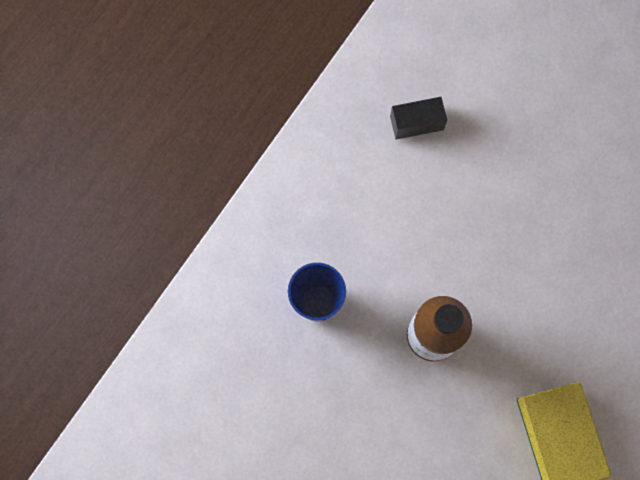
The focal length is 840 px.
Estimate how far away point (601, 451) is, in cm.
95.9
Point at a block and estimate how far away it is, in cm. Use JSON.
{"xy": [418, 118], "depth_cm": 105.2}
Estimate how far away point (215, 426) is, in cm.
100.3
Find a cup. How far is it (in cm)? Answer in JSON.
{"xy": [317, 291], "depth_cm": 103.5}
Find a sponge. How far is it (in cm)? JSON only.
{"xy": [563, 434], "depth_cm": 96.4}
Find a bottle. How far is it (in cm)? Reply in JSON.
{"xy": [439, 328], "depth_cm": 87.8}
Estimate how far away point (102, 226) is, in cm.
173.6
